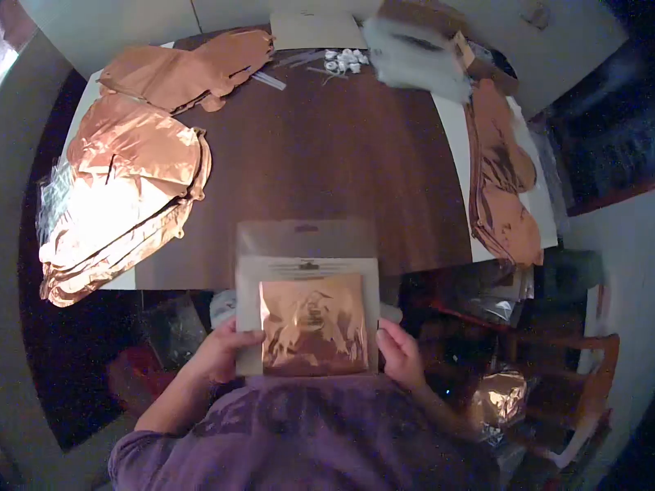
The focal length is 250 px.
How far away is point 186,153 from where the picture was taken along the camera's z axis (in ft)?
1.092

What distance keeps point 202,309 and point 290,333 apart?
12.3cm

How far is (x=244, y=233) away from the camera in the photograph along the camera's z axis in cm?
34.1

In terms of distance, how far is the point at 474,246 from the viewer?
0.394m

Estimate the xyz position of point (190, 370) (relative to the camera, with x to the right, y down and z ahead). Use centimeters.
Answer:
(-17.5, 16.8, 26.3)

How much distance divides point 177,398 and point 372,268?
0.331 meters

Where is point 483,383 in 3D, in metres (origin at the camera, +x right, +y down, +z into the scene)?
(0.606, 0.519, 0.712)

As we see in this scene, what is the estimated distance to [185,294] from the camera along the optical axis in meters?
0.303

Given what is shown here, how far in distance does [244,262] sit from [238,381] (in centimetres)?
16.2

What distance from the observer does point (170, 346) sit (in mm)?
275

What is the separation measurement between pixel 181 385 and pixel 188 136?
0.382m

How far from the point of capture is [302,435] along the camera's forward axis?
24.1 centimetres

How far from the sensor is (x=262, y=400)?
260mm

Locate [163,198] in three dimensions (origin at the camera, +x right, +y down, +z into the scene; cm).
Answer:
(-24.7, -7.1, 31.8)

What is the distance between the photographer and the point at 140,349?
26.3 centimetres

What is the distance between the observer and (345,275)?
34.2 centimetres
